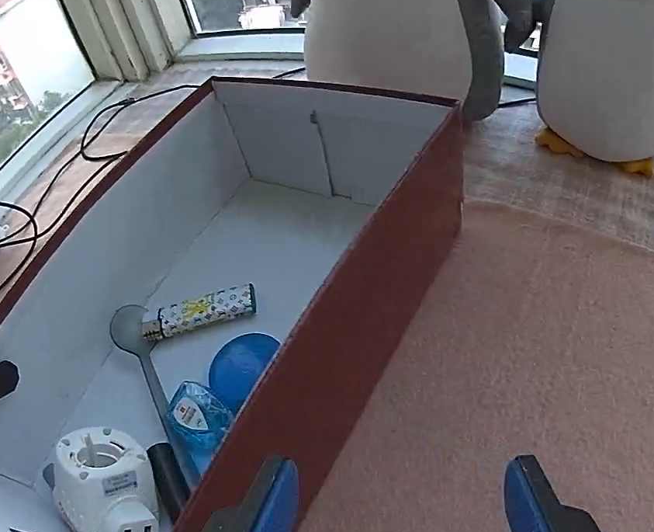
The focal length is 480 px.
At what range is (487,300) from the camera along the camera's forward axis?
11.02 inches

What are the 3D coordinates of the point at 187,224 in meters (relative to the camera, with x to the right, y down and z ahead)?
(-0.107, -0.034, 0.358)

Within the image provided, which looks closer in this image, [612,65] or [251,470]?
[251,470]

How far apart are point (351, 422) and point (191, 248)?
197 millimetres

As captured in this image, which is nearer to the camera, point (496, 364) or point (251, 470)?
point (251, 470)

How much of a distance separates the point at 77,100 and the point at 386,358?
611 millimetres

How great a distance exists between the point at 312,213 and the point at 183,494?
8.57 inches

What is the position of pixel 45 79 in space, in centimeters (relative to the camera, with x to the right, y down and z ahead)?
(-40.4, -27.6, 55.9)

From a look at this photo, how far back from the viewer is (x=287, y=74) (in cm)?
52.5

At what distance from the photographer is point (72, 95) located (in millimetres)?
606

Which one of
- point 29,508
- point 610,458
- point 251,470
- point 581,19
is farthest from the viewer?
point 581,19

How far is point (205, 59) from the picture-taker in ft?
2.000

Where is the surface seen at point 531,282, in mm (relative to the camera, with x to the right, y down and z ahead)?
(128, 8, 282)

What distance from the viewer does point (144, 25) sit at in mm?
580

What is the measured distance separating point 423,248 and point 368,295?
6.1cm

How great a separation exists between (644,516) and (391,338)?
169 millimetres

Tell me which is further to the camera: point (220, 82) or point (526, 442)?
point (220, 82)

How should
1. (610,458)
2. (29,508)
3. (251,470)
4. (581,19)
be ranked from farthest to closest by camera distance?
(581,19) → (29,508) → (610,458) → (251,470)

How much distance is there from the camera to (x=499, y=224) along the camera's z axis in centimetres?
31.6

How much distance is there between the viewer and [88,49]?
59.0cm

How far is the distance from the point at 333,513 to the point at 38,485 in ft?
0.702

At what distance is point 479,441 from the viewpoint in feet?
0.743

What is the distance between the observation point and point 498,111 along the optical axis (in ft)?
1.347
